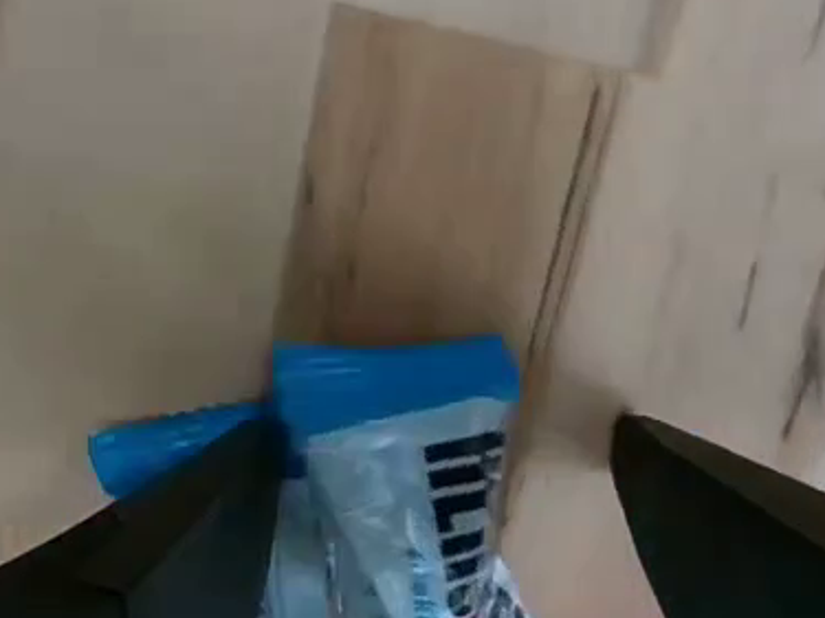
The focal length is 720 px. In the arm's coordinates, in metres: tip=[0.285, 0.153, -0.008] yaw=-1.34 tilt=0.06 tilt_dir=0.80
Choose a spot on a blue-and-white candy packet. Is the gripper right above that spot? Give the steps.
Blue-and-white candy packet: at (390, 403)
Going straight down, the gripper lands at: (461, 443)
Gap right in the picture ≈ -0.010 m
Gap up in the picture ≈ 0.014 m
Picture right, in the arm's axes = (cos(yaw), sin(yaw)) = (cos(-1.34), sin(-1.34)) = (0.229, -0.973)
Picture up, in the arm's axes = (-sin(yaw), cos(yaw)) = (0.973, 0.229)
Move = gap right × picture right + gap up × picture up = -0.010 × (0.229, -0.973) + 0.014 × (0.973, 0.229) = (0.011, 0.013) m
Goal = tip + move = (0.285, 0.153) + (0.011, 0.013) = (0.296, 0.166) m
Length of the move = √(0.011² + 0.013²) = 0.017 m
Lined up (within 0.02 m)? 0.017 < 0.02, so yes
